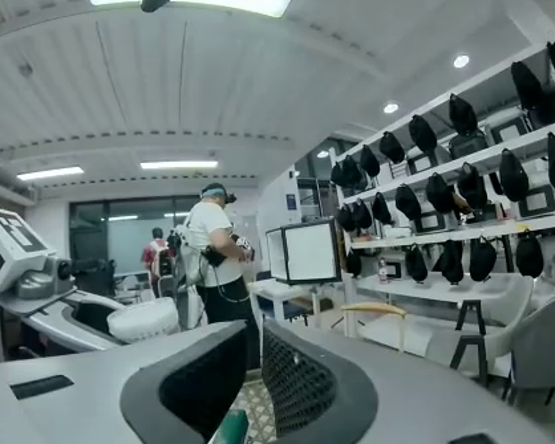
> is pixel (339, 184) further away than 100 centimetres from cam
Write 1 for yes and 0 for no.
1
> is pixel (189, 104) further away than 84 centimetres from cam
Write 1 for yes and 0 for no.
1
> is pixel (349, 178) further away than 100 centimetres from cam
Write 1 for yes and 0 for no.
1
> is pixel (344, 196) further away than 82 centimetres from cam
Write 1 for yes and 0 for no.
1
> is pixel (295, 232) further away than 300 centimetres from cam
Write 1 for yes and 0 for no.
0
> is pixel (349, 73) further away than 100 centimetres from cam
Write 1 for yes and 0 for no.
1
